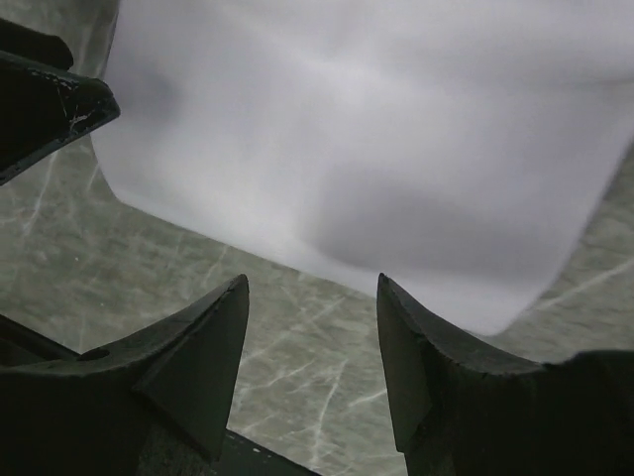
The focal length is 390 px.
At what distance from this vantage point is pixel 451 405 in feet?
0.193

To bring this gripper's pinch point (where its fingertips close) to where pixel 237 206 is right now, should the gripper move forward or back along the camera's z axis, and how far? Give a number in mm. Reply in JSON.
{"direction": "forward", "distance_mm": 44}

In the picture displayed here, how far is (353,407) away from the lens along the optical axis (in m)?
0.305

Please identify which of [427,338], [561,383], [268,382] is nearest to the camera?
[561,383]

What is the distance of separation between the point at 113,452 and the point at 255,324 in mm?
233

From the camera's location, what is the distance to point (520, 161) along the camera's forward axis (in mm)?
176

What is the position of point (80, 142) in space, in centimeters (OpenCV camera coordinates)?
(-16.2, -6.2, 25.6)

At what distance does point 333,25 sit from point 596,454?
172 mm

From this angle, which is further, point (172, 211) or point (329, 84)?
point (172, 211)

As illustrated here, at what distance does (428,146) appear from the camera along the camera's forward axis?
7.04 inches

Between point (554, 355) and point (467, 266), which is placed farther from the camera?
point (554, 355)

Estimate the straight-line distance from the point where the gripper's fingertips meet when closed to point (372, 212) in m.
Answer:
0.059

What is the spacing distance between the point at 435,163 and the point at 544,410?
0.499ft

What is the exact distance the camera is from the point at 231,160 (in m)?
0.185

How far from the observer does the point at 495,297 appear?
7.50 inches

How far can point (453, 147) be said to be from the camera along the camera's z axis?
17.7cm

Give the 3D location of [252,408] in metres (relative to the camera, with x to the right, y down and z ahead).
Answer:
(-0.064, 0.150, 0.339)

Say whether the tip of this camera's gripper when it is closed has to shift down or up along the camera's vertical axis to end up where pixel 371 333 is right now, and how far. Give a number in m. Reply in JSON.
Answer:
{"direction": "down", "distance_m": 0.048}

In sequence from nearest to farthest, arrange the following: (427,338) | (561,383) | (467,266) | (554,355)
(561,383)
(427,338)
(467,266)
(554,355)

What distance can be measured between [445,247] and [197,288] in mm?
185

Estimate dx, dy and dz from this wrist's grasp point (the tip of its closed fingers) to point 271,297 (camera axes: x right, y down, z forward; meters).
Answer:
(-0.032, 0.025, 0.126)

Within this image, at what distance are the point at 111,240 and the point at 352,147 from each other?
20.8cm

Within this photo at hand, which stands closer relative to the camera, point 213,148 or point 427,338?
point 427,338

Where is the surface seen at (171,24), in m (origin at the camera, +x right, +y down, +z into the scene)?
(-0.068, -0.094, 0.171)

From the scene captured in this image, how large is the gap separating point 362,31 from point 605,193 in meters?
0.142

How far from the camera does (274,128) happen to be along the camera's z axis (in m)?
0.182

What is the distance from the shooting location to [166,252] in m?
0.281
